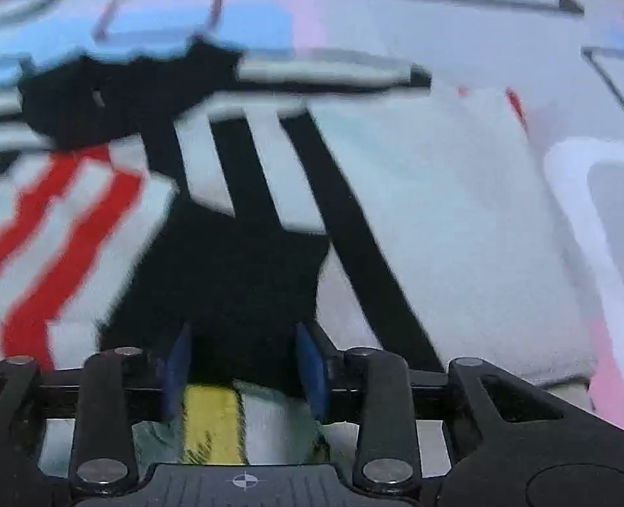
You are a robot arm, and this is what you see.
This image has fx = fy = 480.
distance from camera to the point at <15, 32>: 0.354m
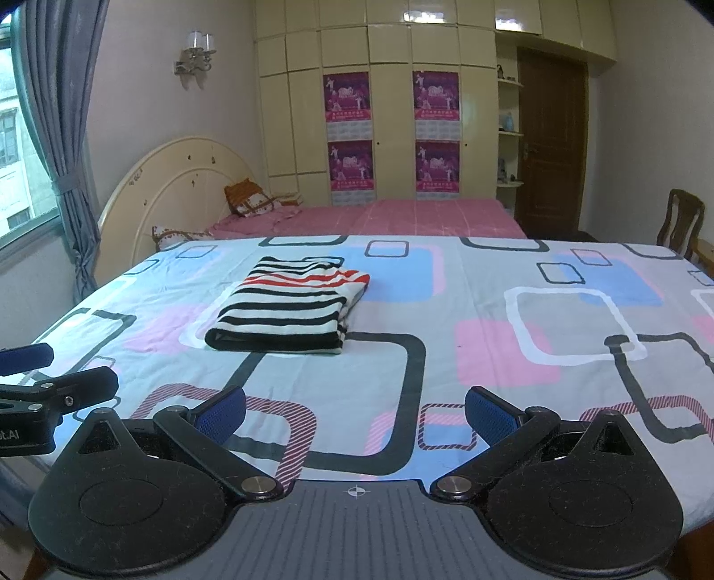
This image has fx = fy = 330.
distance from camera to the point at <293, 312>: 0.509m
